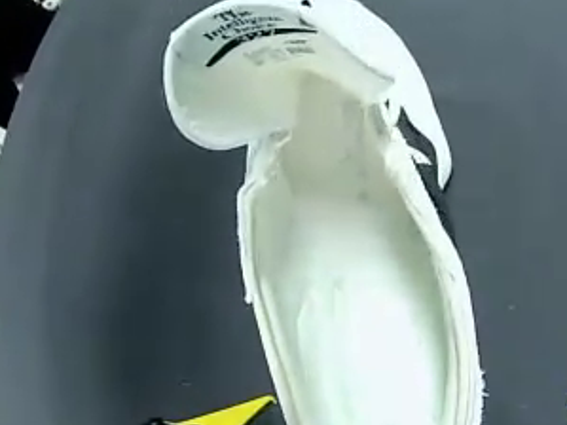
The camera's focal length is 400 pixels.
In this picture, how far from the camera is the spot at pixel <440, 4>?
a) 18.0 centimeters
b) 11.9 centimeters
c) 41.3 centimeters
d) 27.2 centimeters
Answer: d
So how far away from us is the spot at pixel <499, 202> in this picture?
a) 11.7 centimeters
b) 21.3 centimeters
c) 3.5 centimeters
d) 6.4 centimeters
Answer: b
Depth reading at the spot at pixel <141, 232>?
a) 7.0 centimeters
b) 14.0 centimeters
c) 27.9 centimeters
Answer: c
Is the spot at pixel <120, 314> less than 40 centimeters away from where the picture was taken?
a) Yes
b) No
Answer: a
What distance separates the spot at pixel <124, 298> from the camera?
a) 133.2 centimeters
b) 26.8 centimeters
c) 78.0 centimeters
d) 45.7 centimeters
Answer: b
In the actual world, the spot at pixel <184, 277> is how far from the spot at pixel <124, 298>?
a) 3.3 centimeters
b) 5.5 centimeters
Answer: b
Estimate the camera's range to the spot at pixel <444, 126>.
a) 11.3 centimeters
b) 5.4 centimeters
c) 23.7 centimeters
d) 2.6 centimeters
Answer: c
